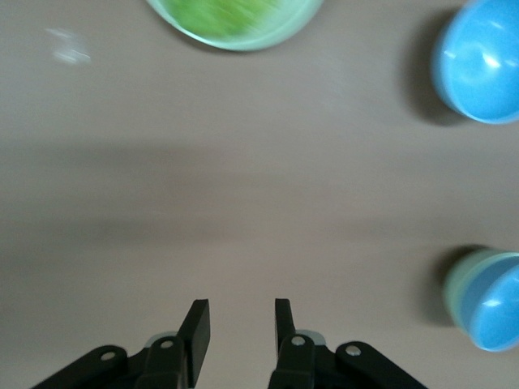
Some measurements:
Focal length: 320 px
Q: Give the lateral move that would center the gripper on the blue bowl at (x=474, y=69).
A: 0.258 meters right.
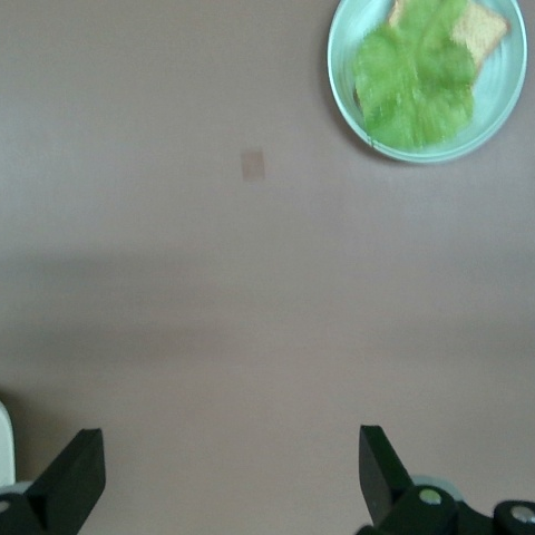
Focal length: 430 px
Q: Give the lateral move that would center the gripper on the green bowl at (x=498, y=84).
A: 0.250 meters right.
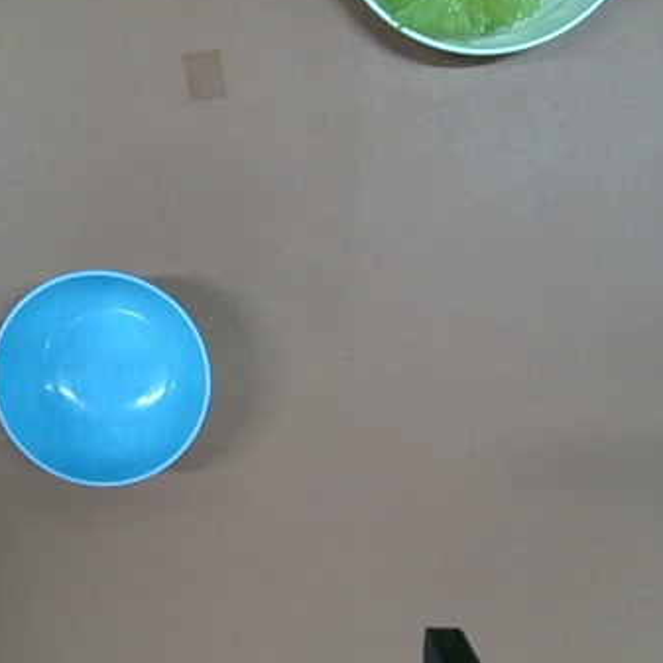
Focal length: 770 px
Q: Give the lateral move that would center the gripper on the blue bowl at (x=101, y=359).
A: 0.090 meters left.
